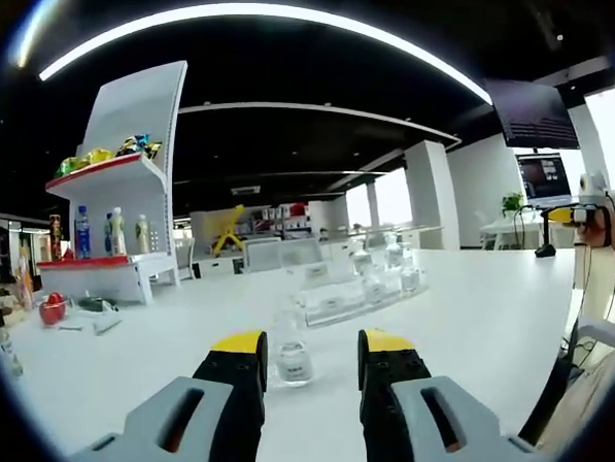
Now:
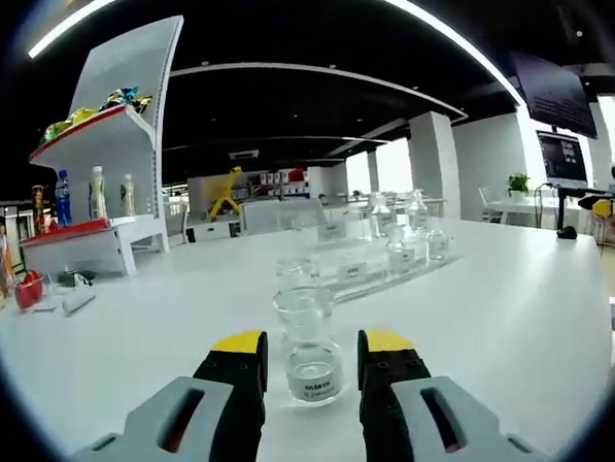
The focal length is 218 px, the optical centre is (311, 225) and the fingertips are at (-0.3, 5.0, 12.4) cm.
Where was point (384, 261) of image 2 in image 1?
[358, 295]
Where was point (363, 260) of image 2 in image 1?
[340, 295]
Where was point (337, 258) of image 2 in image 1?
[321, 293]
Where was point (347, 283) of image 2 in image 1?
[329, 311]
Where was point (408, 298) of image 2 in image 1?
[383, 322]
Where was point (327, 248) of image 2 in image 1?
[313, 285]
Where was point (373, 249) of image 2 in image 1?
[349, 285]
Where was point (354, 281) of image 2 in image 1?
[335, 310]
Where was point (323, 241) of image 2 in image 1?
[310, 281]
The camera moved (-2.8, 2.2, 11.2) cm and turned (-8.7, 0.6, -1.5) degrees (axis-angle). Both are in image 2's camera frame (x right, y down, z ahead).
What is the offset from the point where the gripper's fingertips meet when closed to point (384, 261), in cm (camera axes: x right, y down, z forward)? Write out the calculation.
Same point in image 1: (358, 295)
Lens distortion: small
Corrected for the turn = (358, 295) rotated by (8.7, -0.6, 1.5) degrees = (353, 261)
Shift in x = 353 - 384 = -31 px
Pixels from centre = 353 - 311 = 42 px
Depth = (focal length * move right - pixels from centre * move ahead) / shift = (218 * (-2.8) - 42 * 11.2) / (-31) = (-610.4 - 470.4) / (-31) = -1080.8 / (-31) = 34.9 cm
Right of the camera: about 12.3 cm
Down from the camera: about 6.0 cm
Offset = (right, down, depth) - fingertips = (12.3, 6.0, 34.9) - (-0.3, 5.0, 12.4) = (12.6, 1.0, 22.5) cm
Between the fingers? no
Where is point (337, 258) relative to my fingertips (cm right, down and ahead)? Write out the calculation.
Same point in image 1: (321, 293)
Lens distortion: small
Corrected for the turn = (321, 293) rotated by (8.7, -0.6, 1.5) degrees = (317, 258)
Shift in x = 317 - 337 = -20 px
Pixels from centre = 317 - 311 = 6 px
Depth = (focal length * move right - pixels from centre * move ahead) / shift = (218 * (-2.8) - 6 * 11.2) / (-20) = (-610.4 - 67.2) / (-20) = -677.6 / (-20) = 33.9 cm
Right of the camera = (x - centre x) * depth / focal length = (337 - 311) * 33.9 / 218 = 4.0 cm
Down from the camera = (y - centre y) * depth / focal length = (258 - 225) * 33.9 / 218 = 5.1 cm
Offset = (right, down, depth) - fingertips = (4.0, 5.1, 33.9) - (-0.3, 5.0, 12.4) = (4.3, 0.1, 21.5) cm
Between the fingers? no
